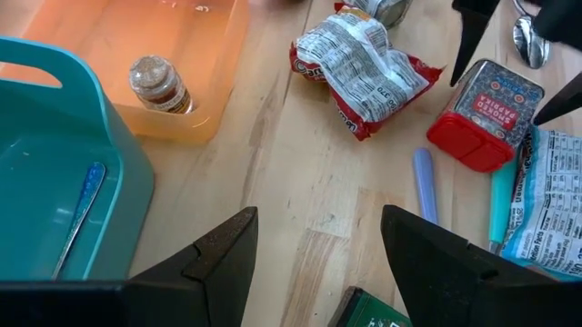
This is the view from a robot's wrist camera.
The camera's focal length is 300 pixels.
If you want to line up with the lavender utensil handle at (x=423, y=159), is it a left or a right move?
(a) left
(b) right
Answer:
(b)
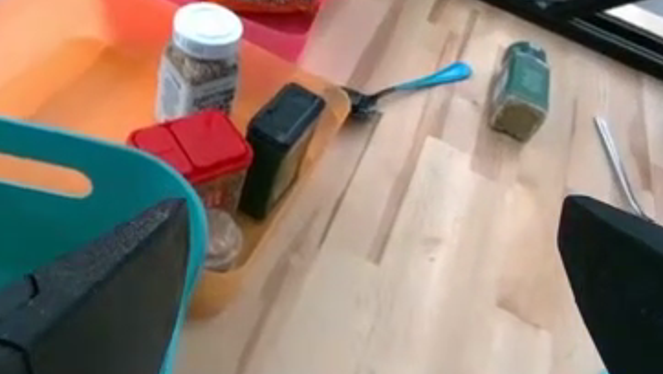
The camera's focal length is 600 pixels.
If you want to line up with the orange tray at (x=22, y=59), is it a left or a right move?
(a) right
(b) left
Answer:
(b)
